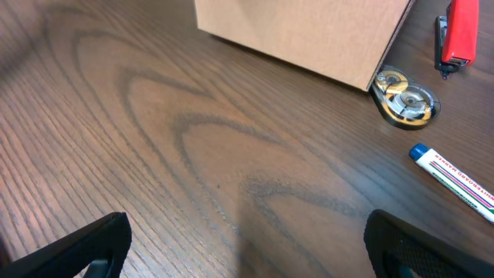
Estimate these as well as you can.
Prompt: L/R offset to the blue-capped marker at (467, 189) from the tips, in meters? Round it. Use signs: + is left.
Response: -0.16

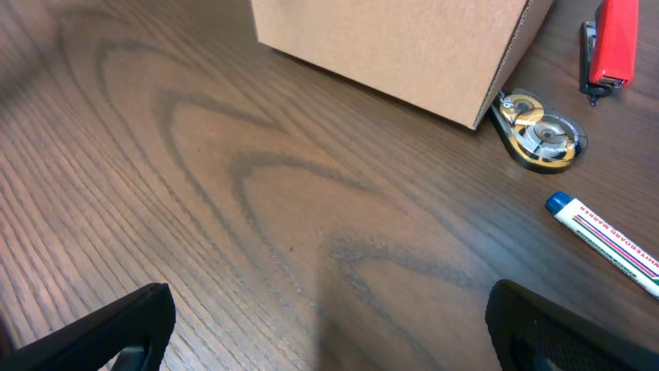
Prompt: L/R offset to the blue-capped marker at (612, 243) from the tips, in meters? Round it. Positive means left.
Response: -0.16

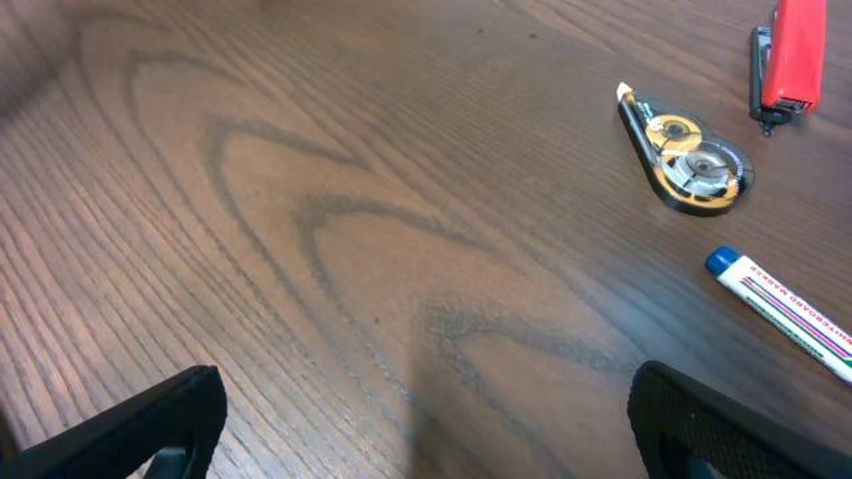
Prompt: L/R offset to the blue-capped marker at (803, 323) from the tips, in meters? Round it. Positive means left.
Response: -0.16

